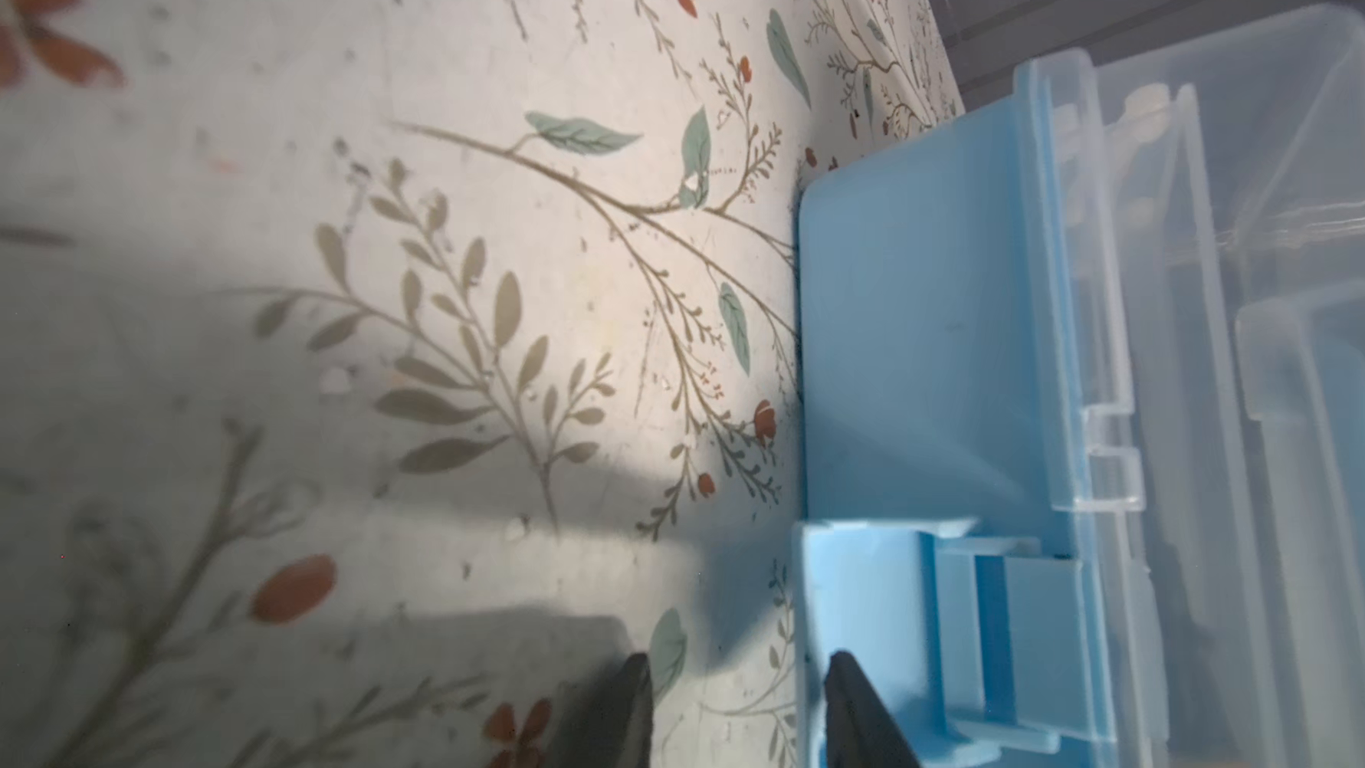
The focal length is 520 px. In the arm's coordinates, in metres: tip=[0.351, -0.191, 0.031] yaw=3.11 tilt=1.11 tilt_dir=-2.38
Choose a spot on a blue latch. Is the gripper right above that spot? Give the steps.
Blue latch: at (868, 605)
Spot straight below the gripper: (660, 672)
Gap right in the picture: about 0.026 m
Gap up in the picture: about 0.012 m
Picture right, in the arm's axes = (cos(yaw), sin(yaw)) = (cos(3.11), sin(3.11)) = (-1.000, 0.032)
Picture up, in the arm's axes = (-sin(yaw), cos(yaw)) = (-0.032, -1.000)
Move = gap right * picture right + gap up * picture up = 0.026 * (-1.000, 0.032) + 0.012 * (-0.032, -1.000) = (-0.026, -0.011) m
New position = tip + move = (0.351, -0.191) + (-0.026, -0.011) = (0.325, -0.202) m
Length of the move = sqrt((-0.026)^2 + (-0.011)^2) = 0.028 m
Lined up (within 0.02 m)? 0.028 >= 0.02, so no
